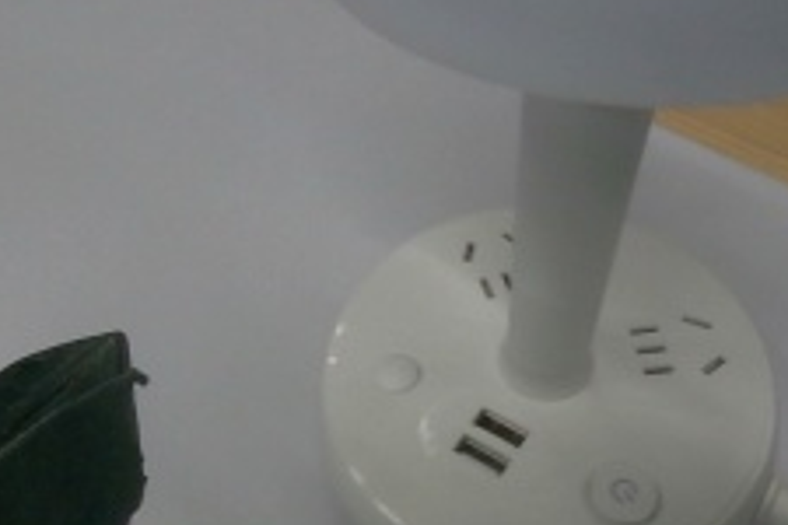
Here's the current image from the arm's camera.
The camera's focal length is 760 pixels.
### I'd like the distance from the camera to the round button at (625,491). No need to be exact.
Estimated at 7 inches.

